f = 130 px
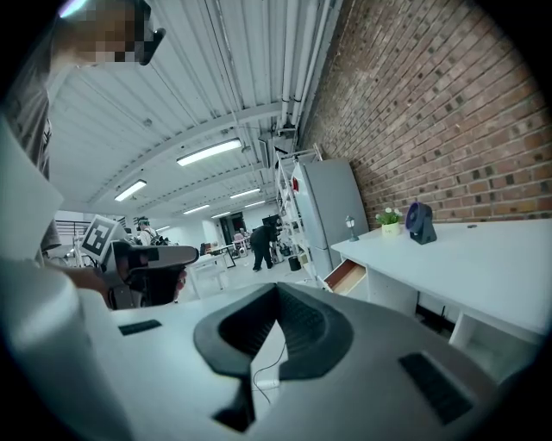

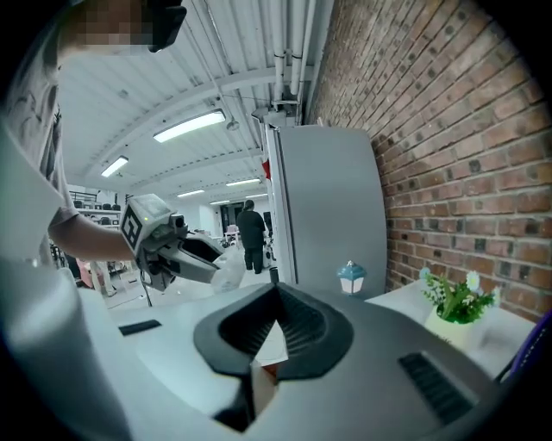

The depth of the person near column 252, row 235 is 2.37 m.
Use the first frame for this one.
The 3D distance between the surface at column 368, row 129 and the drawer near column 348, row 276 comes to 1.20 m.
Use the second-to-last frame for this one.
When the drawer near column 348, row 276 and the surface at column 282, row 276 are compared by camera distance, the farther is the surface at column 282, row 276.
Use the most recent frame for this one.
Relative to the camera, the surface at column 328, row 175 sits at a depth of 0.54 m.
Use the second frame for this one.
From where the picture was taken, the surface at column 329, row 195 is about 0.54 m away.
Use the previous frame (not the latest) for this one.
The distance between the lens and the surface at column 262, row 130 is 2.22 m.
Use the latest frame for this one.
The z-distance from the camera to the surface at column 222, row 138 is 2.29 m.
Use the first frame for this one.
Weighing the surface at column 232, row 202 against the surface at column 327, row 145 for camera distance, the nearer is the surface at column 327, row 145.
